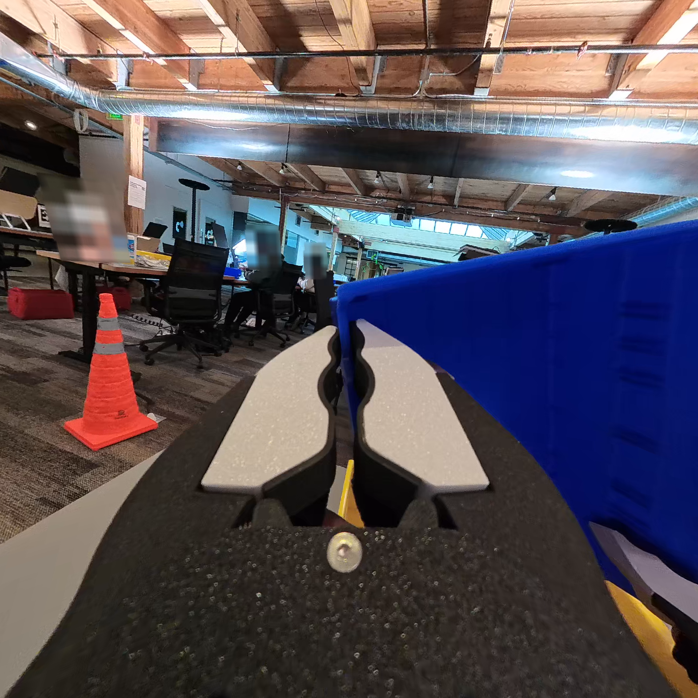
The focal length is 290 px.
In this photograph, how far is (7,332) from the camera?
255.7 cm

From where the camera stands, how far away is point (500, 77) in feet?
10.05

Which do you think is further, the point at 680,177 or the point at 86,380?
the point at 680,177

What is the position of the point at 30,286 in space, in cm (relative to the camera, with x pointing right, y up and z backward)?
(-441.4, 86.5, -406.1)

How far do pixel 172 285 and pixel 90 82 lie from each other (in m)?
4.74

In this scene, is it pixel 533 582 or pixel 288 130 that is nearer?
pixel 533 582

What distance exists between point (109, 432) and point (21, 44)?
5.82 m

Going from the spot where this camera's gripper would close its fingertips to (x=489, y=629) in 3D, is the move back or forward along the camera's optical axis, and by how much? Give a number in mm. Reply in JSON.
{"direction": "back", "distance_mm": 102}

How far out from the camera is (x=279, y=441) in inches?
2.86

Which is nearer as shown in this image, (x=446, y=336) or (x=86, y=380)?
(x=446, y=336)

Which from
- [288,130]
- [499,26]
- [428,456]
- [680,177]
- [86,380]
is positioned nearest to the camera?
[428,456]

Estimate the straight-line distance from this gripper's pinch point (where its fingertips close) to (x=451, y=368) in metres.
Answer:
0.11

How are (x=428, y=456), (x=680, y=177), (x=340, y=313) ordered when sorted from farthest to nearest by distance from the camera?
(x=680, y=177) → (x=340, y=313) → (x=428, y=456)

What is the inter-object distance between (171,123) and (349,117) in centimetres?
321.7

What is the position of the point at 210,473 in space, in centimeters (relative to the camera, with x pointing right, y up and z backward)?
(-3.1, -2.8, -6.5)

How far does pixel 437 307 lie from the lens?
20.1 cm

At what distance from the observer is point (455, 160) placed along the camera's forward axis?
3.52 m

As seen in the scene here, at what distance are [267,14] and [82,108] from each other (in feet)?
12.92

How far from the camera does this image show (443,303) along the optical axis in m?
0.20

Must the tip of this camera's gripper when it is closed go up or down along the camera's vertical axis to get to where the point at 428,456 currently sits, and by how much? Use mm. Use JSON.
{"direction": "down", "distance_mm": 35}

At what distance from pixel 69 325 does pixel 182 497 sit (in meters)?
4.11

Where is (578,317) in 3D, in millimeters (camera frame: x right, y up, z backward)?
(172, 23, -220)

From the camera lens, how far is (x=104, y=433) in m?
1.42

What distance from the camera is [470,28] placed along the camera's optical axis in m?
2.78

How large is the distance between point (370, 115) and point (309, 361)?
3990mm

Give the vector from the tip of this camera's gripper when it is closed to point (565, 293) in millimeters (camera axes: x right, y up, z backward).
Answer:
(164, 32, -76)

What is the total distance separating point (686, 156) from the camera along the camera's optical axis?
295.0 centimetres
